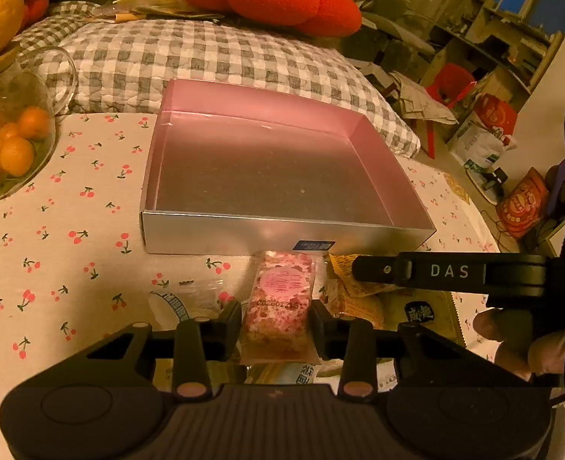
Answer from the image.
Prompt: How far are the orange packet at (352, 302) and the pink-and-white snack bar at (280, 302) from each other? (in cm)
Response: approx. 6.9 cm

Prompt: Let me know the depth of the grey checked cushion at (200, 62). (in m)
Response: approx. 0.282 m

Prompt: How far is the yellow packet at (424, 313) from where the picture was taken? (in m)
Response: approx. 0.205 m

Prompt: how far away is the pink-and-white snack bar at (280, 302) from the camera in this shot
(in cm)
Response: approx. 14.5 cm

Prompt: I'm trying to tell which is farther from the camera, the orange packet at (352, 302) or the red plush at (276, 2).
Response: the red plush

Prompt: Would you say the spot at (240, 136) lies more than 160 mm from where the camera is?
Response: yes

